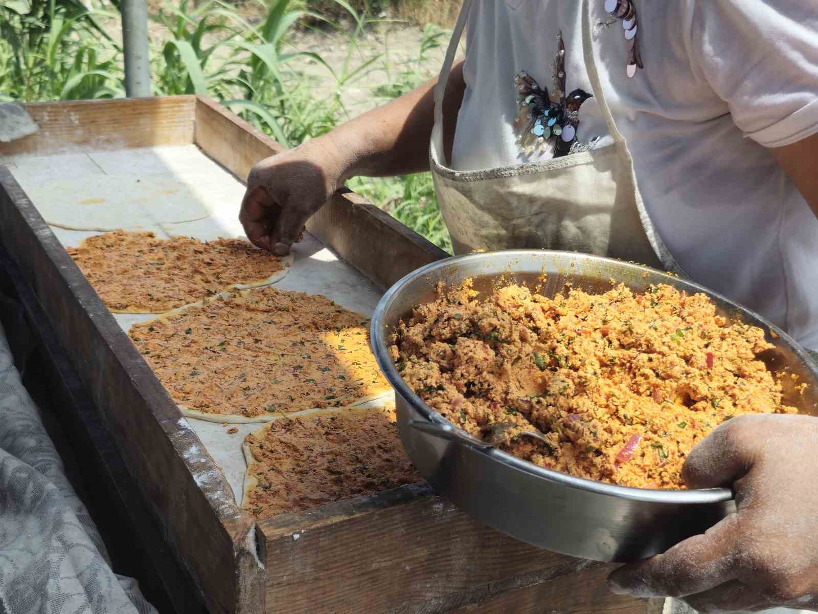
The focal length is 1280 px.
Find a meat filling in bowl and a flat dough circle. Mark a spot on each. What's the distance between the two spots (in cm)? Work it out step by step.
Meat filling in bowl: at (587, 375), depth ~ 102.9 cm
Flat dough circle: at (261, 354), depth ~ 135.8 cm
Difference in the image plane ~ 29.9 cm
Depth difference = 135.8 - 102.9 = 32.9 cm
Total distance = sqrt(difference in the image plane**2 + depth difference**2) = sqrt(29.9**2 + 32.9**2) = 44.5 cm
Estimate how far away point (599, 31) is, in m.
1.12
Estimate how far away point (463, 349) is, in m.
1.05
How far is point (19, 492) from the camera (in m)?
1.16
